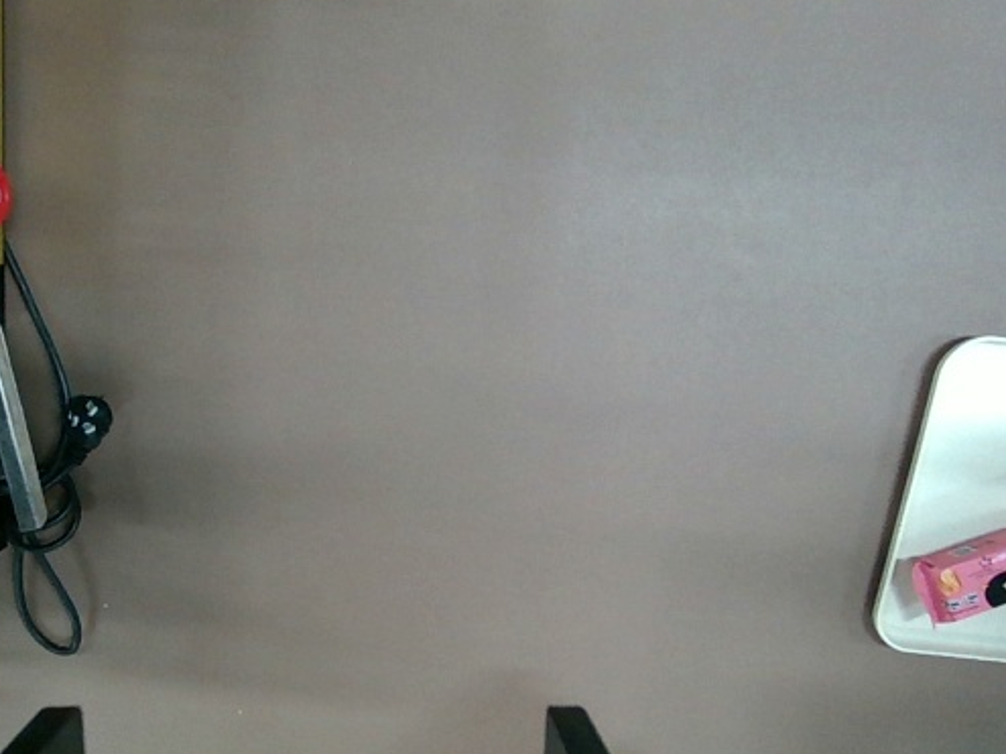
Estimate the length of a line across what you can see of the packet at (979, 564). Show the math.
Actual size: about 5.1 cm
Endpoints: (971, 538), (993, 606)
Size in pixels = sqrt((993 - 971)^2 + (606 - 538)^2) = 71 px
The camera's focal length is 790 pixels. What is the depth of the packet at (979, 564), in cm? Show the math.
Depth = focal length * actual size / size in pixels = 790 * 5.1 / 71 = 56.7 cm
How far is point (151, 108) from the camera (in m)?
0.569
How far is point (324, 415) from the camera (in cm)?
61.4
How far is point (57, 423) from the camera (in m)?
0.617
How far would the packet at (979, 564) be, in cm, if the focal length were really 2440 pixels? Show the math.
Depth = focal length * actual size / size in pixels = 2440 * 5.1 / 71 = 175.3 cm
